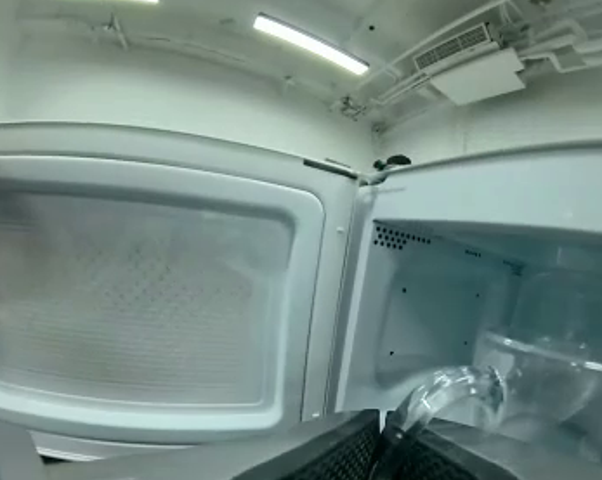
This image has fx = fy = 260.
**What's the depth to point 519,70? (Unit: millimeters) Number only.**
1671

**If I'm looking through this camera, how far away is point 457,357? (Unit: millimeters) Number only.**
258

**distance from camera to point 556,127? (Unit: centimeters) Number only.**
159.8

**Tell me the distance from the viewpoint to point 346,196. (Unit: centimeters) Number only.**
19.0

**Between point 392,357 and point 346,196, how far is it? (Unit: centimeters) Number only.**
15.4

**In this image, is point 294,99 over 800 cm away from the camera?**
nope

